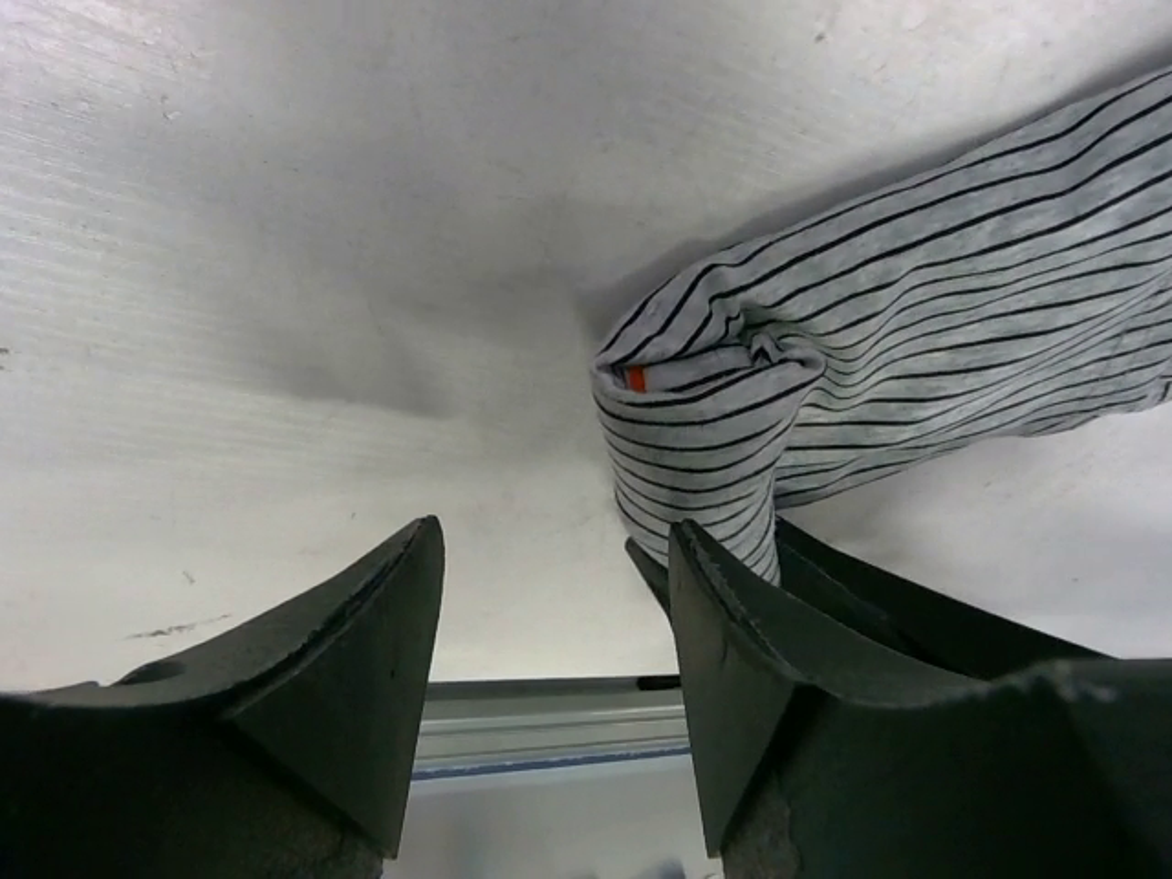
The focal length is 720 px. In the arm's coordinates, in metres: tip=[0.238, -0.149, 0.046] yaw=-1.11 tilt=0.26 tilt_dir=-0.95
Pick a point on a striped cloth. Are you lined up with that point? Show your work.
Striped cloth: at (978, 301)
Going straight down, the gripper lands at: (524, 408)
Gap right in the picture ≈ 0.107 m
Gap up in the picture ≈ 0.020 m
Picture right, in the arm's axes = (cos(yaw), sin(yaw)) = (cos(-1.11), sin(-1.11)) = (0.445, -0.896)
Picture up, in the arm's axes = (-sin(yaw), cos(yaw)) = (0.896, 0.445)
Move = gap right × picture right + gap up × picture up = 0.107 × (0.445, -0.896) + 0.020 × (0.896, 0.445) = (0.066, -0.087) m
New position = tip + move = (0.238, -0.149) + (0.066, -0.087) = (0.304, -0.236) m
Distance to move = √(0.066² + (-0.087)²) = 0.109 m
Lined up (within 0.02 m)? 0.109 ≥ 0.02, so no
